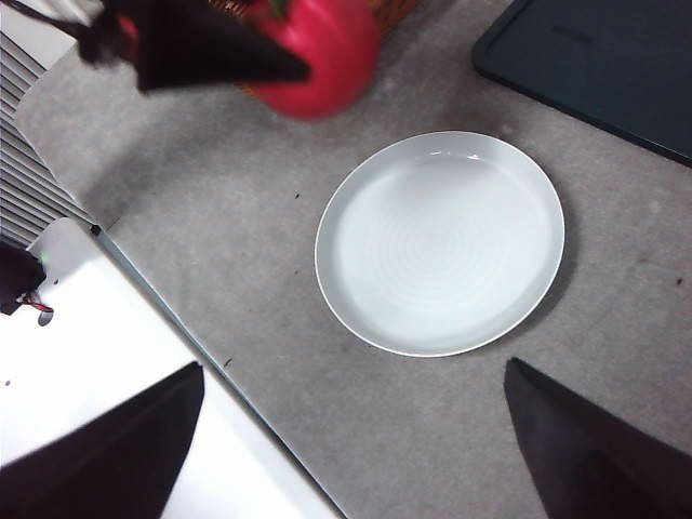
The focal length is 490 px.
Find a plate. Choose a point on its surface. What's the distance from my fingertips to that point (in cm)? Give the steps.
Where the fingertips would meet: at (358, 375), depth ≈ 12.3 cm
Plate: at (440, 243), depth ≈ 37.4 cm
Forward = object depth - fingertip depth = 37.4 - 12.3 = 25.1 cm
Right of the fingertips ≈ 6.5 cm
Down from the fingertips ≈ -4.1 cm
Distance = √(forward² + right² + down²) = √(25.1² + 6.5² + (-4.1)²) = 26.3 cm
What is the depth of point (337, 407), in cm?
35.3
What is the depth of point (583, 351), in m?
0.31
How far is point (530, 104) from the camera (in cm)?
40.0
